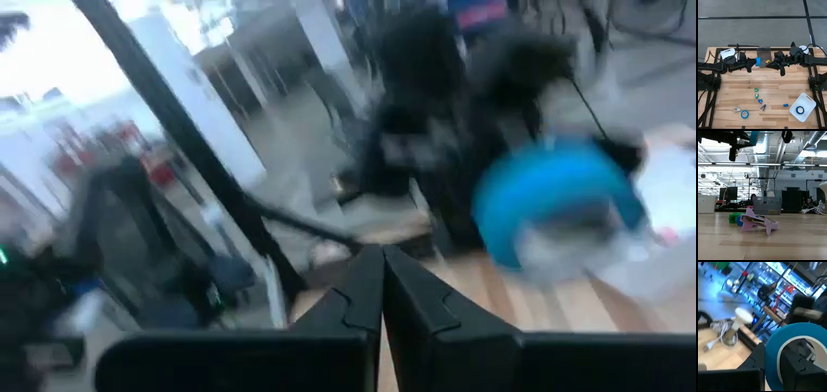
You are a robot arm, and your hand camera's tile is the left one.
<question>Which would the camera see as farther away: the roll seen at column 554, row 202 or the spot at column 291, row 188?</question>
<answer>The farther one is the spot at column 291, row 188.</answer>
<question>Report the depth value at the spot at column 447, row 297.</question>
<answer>I'd estimate 0.07 m.</answer>
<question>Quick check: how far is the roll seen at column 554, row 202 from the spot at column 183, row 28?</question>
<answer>Straight line: 3.93 m.</answer>
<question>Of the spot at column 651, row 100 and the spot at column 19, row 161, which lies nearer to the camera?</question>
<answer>The spot at column 651, row 100 is nearer.</answer>
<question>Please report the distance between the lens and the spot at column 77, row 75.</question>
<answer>Roughly 3.12 m.</answer>
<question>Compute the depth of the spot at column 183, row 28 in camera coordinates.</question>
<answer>About 3.32 m from the camera.</answer>
